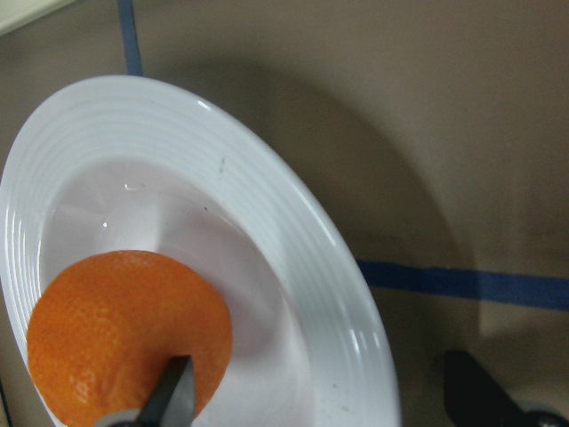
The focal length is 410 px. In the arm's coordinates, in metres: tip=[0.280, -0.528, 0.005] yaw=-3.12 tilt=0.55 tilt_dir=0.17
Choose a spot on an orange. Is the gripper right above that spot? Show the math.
Orange: at (121, 311)
Going straight down, the gripper lands at: (316, 362)
Error right in the picture ≈ -0.048 m
Error up in the picture ≈ 0.029 m
Picture right, in the arm's axes = (cos(yaw), sin(yaw)) = (cos(-3.12), sin(-3.12)) = (-1.000, -0.022)
Picture up, in the arm's axes = (-sin(yaw), cos(yaw)) = (0.022, -1.000)
Move = error right × picture right + error up × picture up = -0.048 × (-1.000, -0.022) + 0.029 × (0.022, -1.000) = (0.049, -0.028) m
New position = tip + move = (0.280, -0.528) + (0.049, -0.028) = (0.329, -0.556) m
Distance to move = √(0.049² + (-0.028)²) = 0.056 m
Lined up (within 0.02 m)? 0.056 ≥ 0.02, so no
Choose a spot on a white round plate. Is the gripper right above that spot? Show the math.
White round plate: at (125, 162)
Going straight down, the gripper lands at: (316, 362)
Error right in the picture ≈ -0.078 m
Error up in the picture ≈ 0.077 m
Picture right, in the arm's axes = (cos(yaw), sin(yaw)) = (cos(-3.12), sin(-3.12)) = (-1.000, -0.022)
Picture up, in the arm's axes = (-sin(yaw), cos(yaw)) = (0.022, -1.000)
Move = error right × picture right + error up × picture up = -0.078 × (-1.000, -0.022) + 0.077 × (0.022, -1.000) = (0.080, -0.075) m
New position = tip + move = (0.280, -0.528) + (0.080, -0.075) = (0.360, -0.603) m
Distance to move = √(0.080² + (-0.075)²) = 0.110 m
Lined up (within 0.02 m)? 0.110 ≥ 0.02, so no
